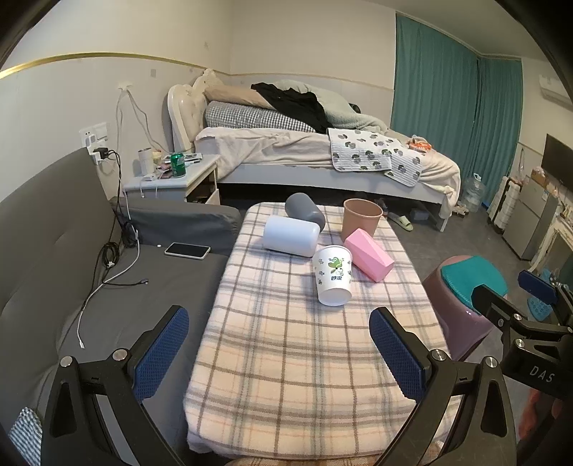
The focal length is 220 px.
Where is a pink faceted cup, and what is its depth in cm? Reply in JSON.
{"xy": [369, 255], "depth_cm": 37.7}
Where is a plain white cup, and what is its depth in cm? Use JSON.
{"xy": [291, 236], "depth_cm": 41.3}
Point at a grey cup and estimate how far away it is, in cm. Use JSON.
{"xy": [304, 212], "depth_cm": 47.6}
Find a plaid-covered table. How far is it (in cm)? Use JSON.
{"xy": [287, 358], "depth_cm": 27.0}
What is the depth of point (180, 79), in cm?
114.4
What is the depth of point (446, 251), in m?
1.294
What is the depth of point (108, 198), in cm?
77.9
